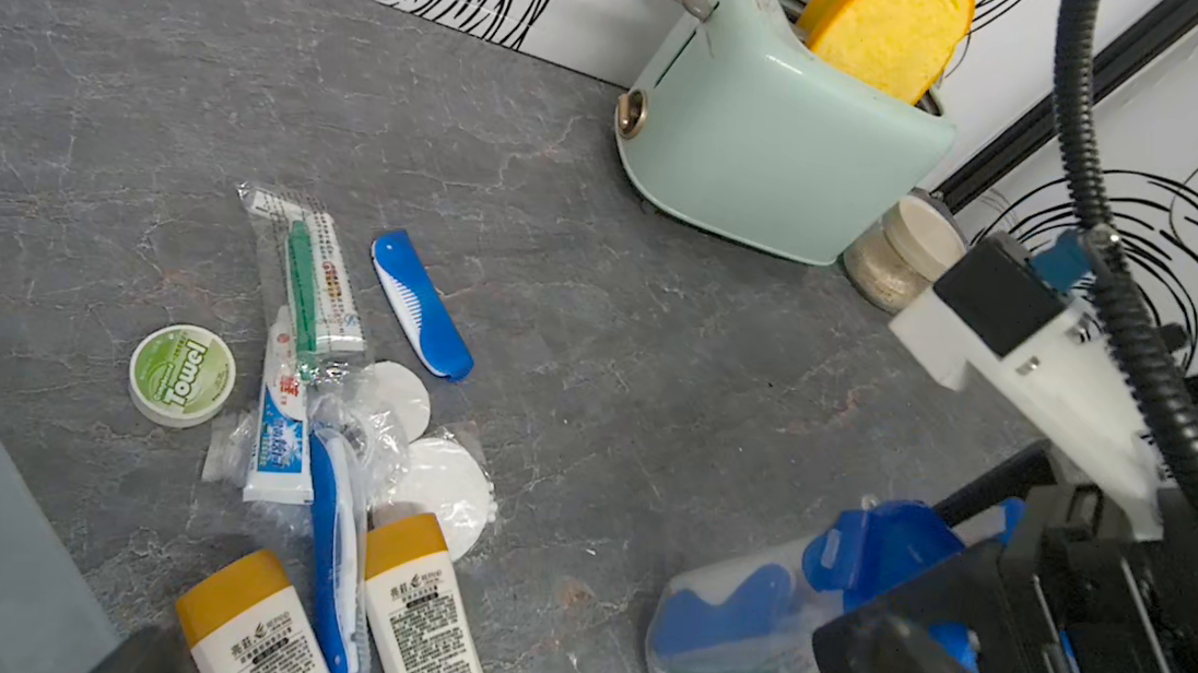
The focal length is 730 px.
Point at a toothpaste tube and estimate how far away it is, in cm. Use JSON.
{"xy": [275, 481], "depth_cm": 32.1}
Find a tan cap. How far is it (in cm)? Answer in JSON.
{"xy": [224, 594], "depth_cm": 28.8}
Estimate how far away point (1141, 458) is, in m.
0.237
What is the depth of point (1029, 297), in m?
0.236
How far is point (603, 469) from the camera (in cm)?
43.7
